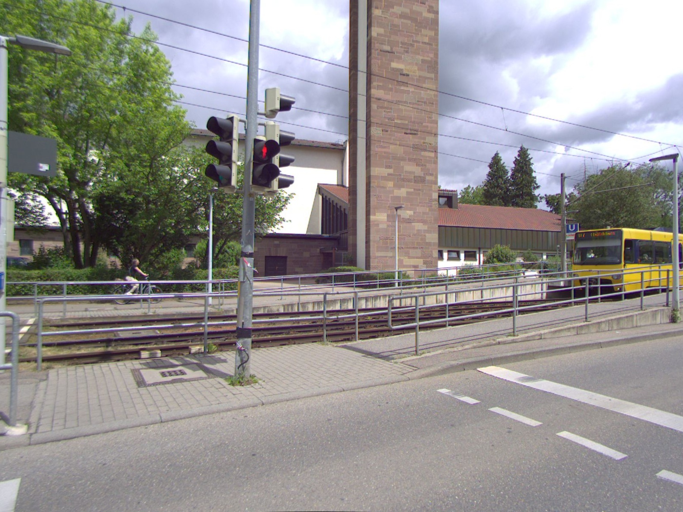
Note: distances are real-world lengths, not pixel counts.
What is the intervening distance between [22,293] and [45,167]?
11506mm

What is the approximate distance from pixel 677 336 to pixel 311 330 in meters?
7.42

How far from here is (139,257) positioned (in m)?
17.2

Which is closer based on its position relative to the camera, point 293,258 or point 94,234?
point 94,234

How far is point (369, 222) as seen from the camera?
90.5ft

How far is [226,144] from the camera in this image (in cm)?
490

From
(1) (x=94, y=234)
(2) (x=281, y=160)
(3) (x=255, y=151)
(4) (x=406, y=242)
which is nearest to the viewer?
(3) (x=255, y=151)

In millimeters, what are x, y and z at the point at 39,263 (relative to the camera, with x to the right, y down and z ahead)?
(-12184, 279, 16400)

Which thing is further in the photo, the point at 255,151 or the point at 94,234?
the point at 94,234

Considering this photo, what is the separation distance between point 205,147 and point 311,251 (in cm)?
3404

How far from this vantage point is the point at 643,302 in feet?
36.4

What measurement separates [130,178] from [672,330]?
16.4 metres

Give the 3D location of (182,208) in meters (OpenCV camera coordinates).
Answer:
(-6.64, -1.94, 17.30)

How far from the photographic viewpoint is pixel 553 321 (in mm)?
8731

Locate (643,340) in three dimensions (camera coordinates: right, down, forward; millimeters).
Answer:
(5821, 1573, 8401)

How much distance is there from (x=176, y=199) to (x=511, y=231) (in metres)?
27.9

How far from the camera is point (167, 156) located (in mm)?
14514

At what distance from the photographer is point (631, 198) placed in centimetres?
3683

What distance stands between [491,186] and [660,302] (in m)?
50.0

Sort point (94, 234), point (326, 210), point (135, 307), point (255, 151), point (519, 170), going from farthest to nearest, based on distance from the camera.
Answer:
point (519, 170)
point (326, 210)
point (94, 234)
point (135, 307)
point (255, 151)

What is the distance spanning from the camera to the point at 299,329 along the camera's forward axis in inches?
401

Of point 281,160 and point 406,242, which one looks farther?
point 406,242

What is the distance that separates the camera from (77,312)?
11.4m
